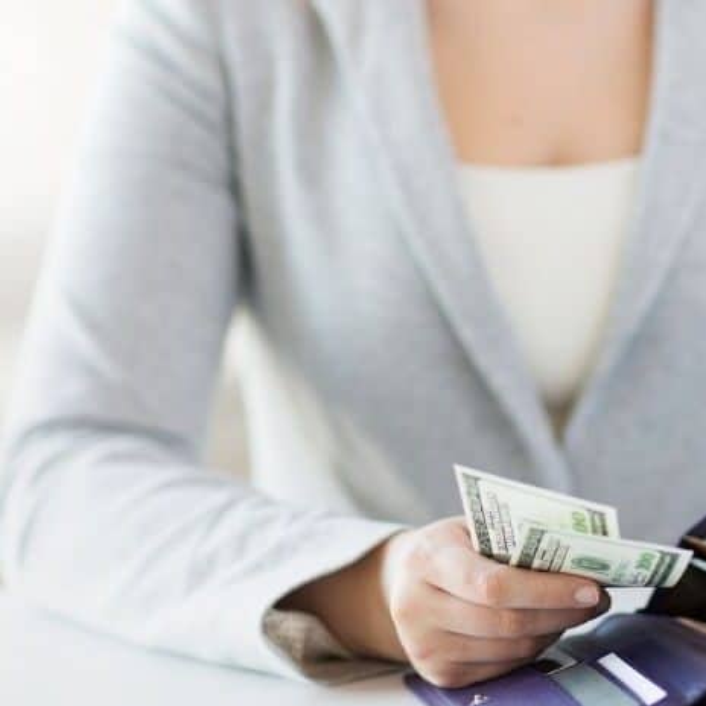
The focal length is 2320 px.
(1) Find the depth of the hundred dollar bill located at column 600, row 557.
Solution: Depth: 131 cm.
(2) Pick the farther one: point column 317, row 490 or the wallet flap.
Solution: Farther: point column 317, row 490
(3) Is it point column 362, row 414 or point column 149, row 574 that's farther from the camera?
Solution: That would be point column 362, row 414.
